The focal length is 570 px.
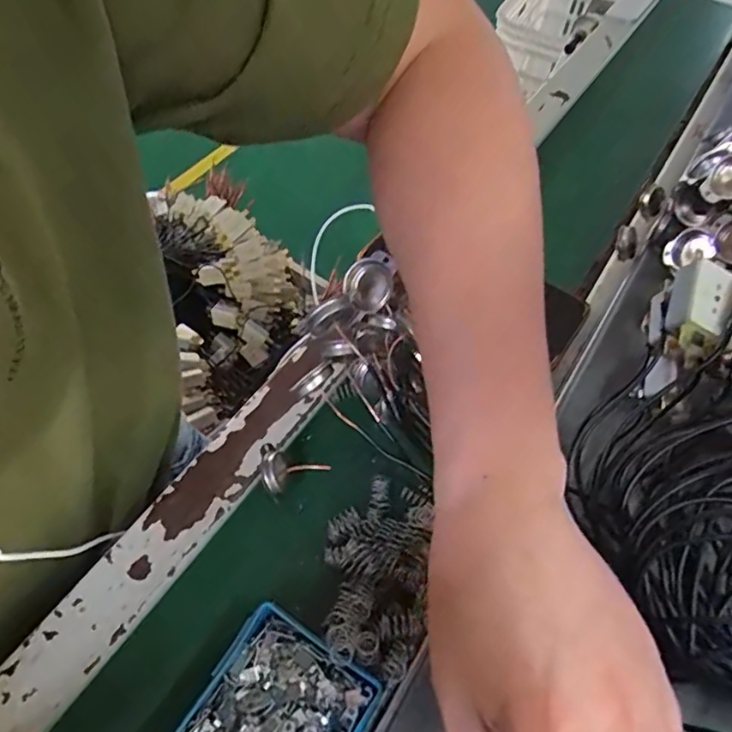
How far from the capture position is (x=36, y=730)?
10.30 inches

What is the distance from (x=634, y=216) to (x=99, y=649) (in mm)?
465

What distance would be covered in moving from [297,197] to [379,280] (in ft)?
2.093

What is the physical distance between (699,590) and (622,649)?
98mm

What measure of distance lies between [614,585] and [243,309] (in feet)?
2.275

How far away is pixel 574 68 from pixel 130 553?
2.393 ft

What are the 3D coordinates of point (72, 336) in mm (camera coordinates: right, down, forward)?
(-137, -14, 265)

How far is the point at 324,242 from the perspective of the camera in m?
0.916

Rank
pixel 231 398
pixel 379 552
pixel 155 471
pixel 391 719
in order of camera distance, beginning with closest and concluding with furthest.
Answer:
1. pixel 391 719
2. pixel 379 552
3. pixel 155 471
4. pixel 231 398

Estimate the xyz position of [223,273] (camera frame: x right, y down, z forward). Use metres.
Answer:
(-0.200, -0.131, 0.799)

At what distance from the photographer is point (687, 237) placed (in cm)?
40.6

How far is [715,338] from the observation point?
11.59 inches

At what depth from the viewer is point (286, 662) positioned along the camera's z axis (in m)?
0.278

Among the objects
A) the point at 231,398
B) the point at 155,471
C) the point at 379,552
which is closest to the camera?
the point at 379,552

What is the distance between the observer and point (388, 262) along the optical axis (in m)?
0.284

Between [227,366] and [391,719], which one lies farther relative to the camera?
[227,366]

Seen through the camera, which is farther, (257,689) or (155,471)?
(155,471)

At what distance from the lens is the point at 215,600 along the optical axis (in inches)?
13.75

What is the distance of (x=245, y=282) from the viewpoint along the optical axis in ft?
2.700

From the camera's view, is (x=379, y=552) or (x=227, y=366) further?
(x=227, y=366)

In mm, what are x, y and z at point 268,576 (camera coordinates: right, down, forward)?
(-59, 128, 347)

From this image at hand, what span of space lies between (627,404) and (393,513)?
0.153 meters

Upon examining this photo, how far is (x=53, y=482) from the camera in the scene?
29.9cm
